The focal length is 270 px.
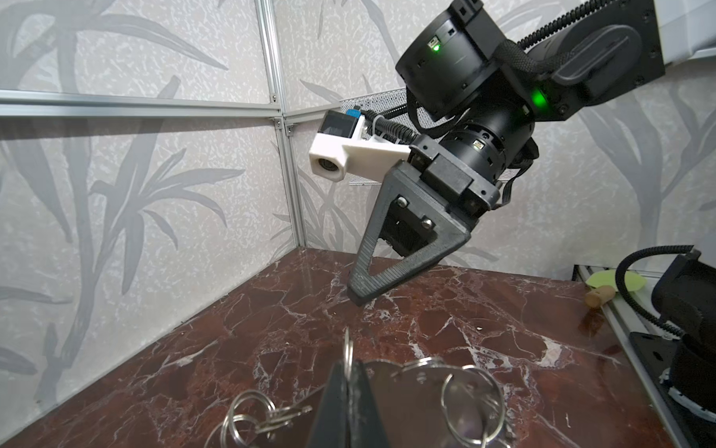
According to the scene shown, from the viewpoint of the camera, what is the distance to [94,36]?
419 millimetres

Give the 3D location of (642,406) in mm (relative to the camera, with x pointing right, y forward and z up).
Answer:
(319, 311, -192)

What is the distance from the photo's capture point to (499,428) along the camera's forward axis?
290 mm

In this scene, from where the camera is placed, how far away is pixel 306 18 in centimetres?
68.4

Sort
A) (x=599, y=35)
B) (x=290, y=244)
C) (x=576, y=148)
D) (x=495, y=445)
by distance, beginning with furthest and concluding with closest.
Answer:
(x=290, y=244) > (x=576, y=148) > (x=495, y=445) > (x=599, y=35)

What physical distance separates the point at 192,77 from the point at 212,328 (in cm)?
49.3

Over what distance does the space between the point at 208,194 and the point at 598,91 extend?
2.179ft

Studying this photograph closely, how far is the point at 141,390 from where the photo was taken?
37.9 centimetres

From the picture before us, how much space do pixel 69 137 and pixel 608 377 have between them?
82.5 cm

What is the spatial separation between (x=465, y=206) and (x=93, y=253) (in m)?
0.574

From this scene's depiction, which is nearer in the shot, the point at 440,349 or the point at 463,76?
the point at 463,76

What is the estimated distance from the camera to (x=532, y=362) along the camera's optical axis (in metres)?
0.375

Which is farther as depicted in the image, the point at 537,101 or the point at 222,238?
the point at 222,238

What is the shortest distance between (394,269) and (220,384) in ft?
1.176

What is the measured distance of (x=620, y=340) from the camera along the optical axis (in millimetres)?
396

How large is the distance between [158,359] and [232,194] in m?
0.371

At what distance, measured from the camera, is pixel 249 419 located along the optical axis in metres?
0.327

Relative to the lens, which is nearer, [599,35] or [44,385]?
[599,35]

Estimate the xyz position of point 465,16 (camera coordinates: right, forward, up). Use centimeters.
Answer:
(7.5, 18.9, 13.5)

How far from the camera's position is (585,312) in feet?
1.508

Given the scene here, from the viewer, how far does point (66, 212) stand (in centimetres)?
39.8

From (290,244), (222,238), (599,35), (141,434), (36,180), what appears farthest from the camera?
(290,244)

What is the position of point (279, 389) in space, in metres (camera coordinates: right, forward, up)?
(-0.109, 0.365, -0.215)
